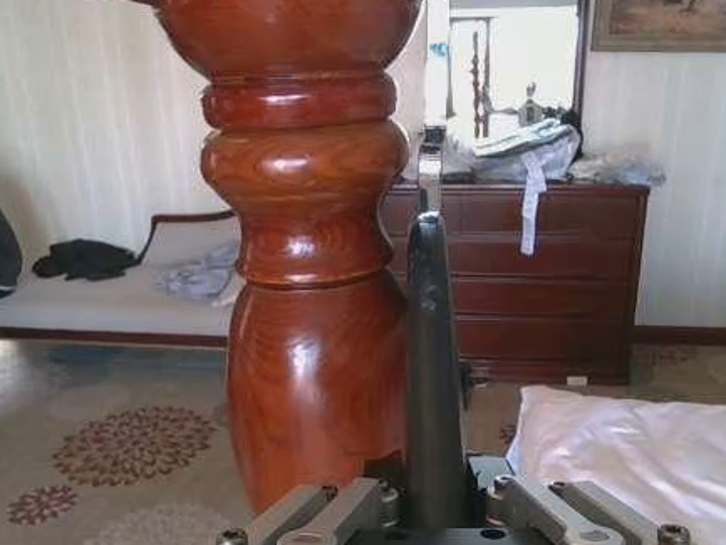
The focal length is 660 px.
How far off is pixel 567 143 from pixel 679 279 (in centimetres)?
104.5

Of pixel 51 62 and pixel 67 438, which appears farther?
pixel 51 62

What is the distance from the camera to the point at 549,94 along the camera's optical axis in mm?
3060

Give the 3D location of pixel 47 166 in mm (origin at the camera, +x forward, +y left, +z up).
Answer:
(3630, 1671, 555)

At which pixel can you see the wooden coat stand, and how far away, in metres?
(311, 245), 0.232 metres

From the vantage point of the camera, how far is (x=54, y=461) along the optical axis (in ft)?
8.04

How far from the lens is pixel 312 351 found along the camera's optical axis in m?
0.24

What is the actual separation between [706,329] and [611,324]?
0.79 m

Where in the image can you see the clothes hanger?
[430,364]

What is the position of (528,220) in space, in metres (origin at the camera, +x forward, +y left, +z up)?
(2.728, -0.690, 0.213)

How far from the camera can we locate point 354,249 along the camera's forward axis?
0.777 ft

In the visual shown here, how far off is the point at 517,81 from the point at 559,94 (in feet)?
0.66

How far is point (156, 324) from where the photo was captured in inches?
114.92

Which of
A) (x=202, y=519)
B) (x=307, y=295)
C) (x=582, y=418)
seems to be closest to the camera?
(x=307, y=295)

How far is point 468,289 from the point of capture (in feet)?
9.57

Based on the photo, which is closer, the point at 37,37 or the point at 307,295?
the point at 307,295

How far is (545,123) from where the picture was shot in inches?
119.09

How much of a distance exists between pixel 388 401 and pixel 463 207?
2.63 metres

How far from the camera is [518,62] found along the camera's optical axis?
304.1 centimetres
